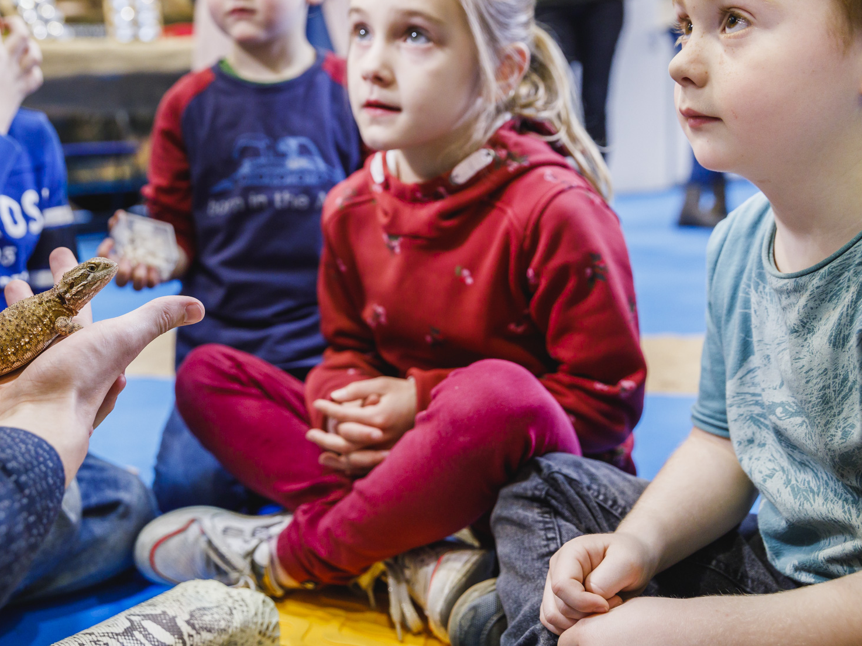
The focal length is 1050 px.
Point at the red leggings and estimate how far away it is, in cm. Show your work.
Position in the image: (398, 485)
Edges: (200, 440), (576, 451)
Size in the image = √((576 - 200)² + (451 - 440)²) = 376 px
Actual size ≈ 36.3 cm
Depth = focal length · actual size / size in the image = 1050 · 36.3 / 376 = 101.4 cm
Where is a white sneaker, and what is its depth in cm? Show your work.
Position in the image: (210, 548)
Edges: (136, 546), (270, 549)
Size in the image = √((270 - 136)² + (549 - 546)²) = 134 px
Actual size ≈ 14.3 cm
Depth = focal length · actual size / size in the image = 1050 · 14.3 / 134 = 112.1 cm
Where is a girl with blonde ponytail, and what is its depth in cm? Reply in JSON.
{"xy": [427, 303], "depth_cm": 111.6}
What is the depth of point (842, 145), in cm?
77.1
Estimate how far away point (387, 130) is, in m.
1.11
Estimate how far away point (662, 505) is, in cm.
88.1
